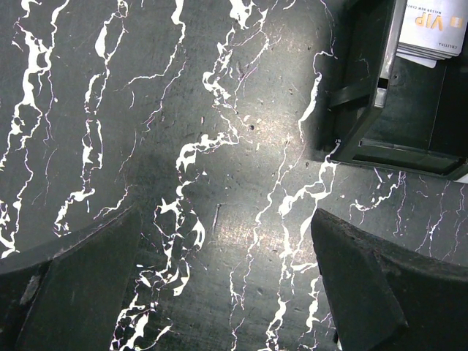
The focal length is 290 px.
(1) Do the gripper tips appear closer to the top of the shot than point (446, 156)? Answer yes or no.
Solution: No.
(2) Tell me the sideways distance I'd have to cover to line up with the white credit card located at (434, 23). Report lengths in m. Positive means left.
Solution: -0.185
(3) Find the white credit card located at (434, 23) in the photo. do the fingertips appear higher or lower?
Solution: Lower.
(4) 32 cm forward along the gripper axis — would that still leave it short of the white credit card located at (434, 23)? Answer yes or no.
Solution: No.
